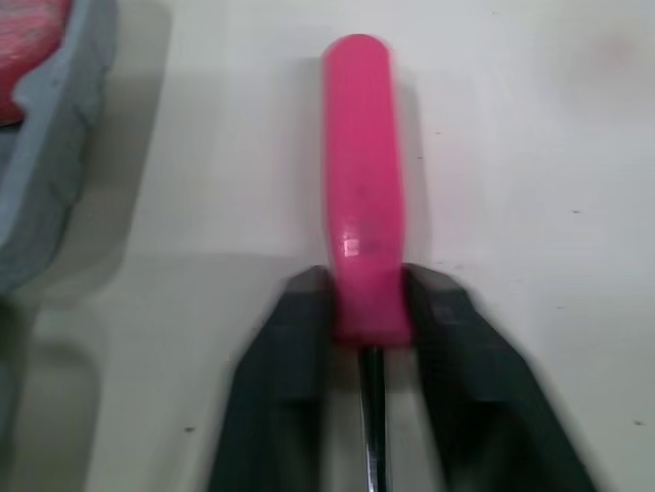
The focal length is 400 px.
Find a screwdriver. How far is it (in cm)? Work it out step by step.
Position in the image: (356, 154)
Endpoints: (333, 265), (401, 261)
Apparent span = √((401 - 333)² + (265 - 261)²) = 68 px
Actual span ≈ 1.6 cm
Depth = focal length × actual span / apparent span = 400 × 1.6 / 68 = 9.4 cm
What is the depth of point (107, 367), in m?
0.10
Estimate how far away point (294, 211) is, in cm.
11.5
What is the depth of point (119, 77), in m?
0.13
